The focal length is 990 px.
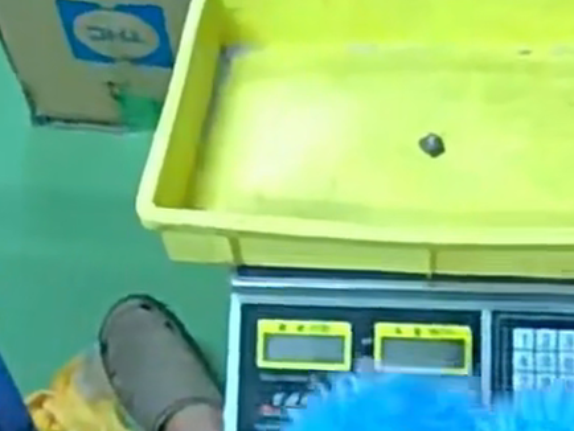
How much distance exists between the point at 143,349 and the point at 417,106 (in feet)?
1.591

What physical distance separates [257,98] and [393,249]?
0.178 metres

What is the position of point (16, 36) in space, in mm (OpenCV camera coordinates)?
(-374, -248, 1363)

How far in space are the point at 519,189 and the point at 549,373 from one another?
12.2 cm

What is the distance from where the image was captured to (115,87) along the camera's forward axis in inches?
54.66

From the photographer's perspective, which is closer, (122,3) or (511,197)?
(511,197)

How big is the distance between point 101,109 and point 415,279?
0.874 metres

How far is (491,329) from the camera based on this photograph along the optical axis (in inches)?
25.32

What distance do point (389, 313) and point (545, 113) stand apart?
18.5 centimetres

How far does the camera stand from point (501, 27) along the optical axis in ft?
2.454

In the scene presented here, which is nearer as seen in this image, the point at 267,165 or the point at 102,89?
the point at 267,165

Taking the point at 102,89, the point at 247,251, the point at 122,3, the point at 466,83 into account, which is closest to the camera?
the point at 247,251

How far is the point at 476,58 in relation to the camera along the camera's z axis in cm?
74.3

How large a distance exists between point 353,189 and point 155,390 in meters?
0.487

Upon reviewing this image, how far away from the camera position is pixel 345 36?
74.5 centimetres

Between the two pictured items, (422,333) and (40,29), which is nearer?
(422,333)

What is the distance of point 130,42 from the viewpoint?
1.290 m

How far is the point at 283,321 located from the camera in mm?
659

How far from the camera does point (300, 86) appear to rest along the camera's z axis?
735 millimetres

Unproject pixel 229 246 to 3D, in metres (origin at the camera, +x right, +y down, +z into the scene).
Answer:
(-0.036, 0.019, 0.623)

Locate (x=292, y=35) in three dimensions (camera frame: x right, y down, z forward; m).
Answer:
(0.004, -0.137, 0.750)

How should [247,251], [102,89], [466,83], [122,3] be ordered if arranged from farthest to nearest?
[102,89], [122,3], [466,83], [247,251]

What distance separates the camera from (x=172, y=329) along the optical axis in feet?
3.512
